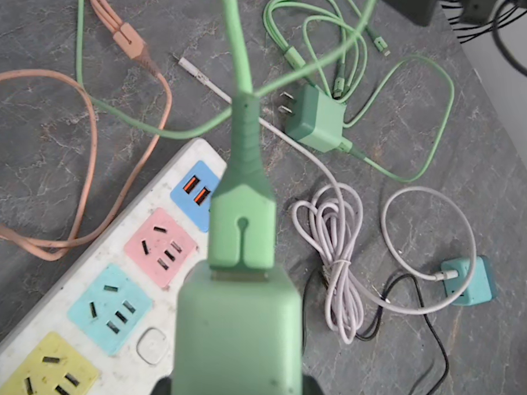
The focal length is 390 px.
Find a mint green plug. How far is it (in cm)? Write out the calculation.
Pixel: (242, 210)
Edge pixels: (240, 271), (249, 94)
Apparent span = √((249 − 240)² + (271 − 94)²) = 177 px
Real span ≈ 3.7 cm
Depth = focal length × real span ÷ apparent span = 390 × 3.7 ÷ 177 = 8.2 cm
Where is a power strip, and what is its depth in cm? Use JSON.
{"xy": [72, 374], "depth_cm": 19.7}
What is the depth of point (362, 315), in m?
0.313
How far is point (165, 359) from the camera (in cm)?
22.1
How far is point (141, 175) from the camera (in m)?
0.271
